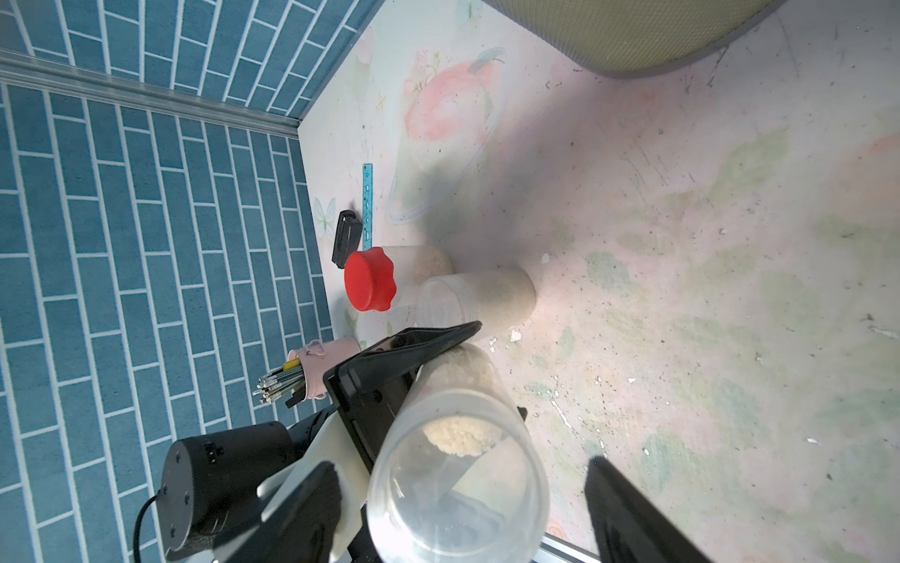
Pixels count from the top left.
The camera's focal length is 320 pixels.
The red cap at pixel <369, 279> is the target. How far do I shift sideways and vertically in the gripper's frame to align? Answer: To center the red cap at pixel <369, 279> on the tool axis, the gripper moves 9.7 cm to the left and 5.8 cm down.
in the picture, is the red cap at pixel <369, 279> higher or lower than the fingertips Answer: In the picture, the red cap at pixel <369, 279> appears higher than the fingertips.
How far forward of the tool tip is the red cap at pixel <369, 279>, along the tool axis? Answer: Counting only the direction the gripper points, the red cap at pixel <369, 279> is ahead of the jaw tips by 25.7 cm.
